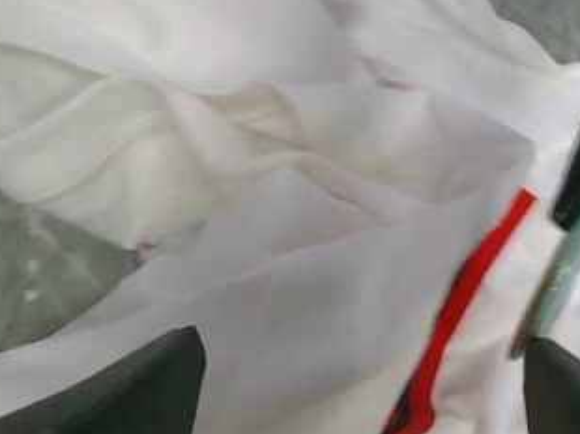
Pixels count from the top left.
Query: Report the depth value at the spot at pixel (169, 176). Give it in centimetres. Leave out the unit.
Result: 29.0
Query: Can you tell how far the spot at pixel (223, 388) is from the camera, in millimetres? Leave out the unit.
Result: 205
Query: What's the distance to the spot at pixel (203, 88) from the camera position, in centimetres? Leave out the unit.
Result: 27.5
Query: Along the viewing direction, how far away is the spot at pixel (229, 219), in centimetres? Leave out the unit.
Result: 24.7
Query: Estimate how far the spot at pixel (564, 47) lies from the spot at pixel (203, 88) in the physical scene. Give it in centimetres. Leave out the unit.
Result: 20.4
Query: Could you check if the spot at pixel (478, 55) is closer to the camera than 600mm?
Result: yes
